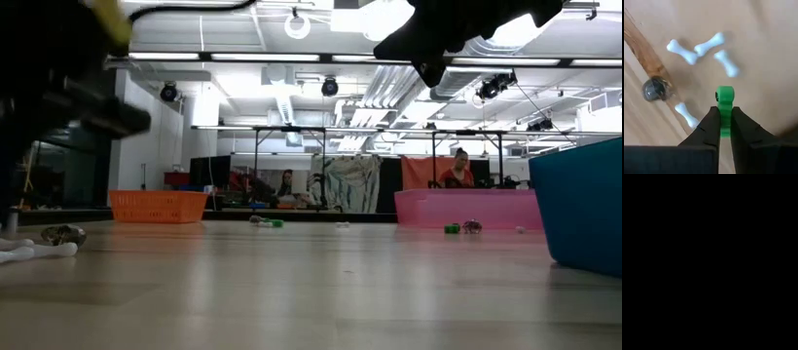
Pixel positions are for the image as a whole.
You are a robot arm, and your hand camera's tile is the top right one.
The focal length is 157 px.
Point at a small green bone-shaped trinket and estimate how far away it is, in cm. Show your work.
Position in the image: (724, 98)
Edges: (725, 85), (725, 138)
Apparent span = 138 − 85 = 53 px
Real span ≈ 3.4 cm
Distance = focal length × real span ÷ apparent span = 157 × 3.4 ÷ 53 = 10.1 cm
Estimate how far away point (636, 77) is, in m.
0.13
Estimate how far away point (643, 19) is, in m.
0.12
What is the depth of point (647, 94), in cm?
12.3
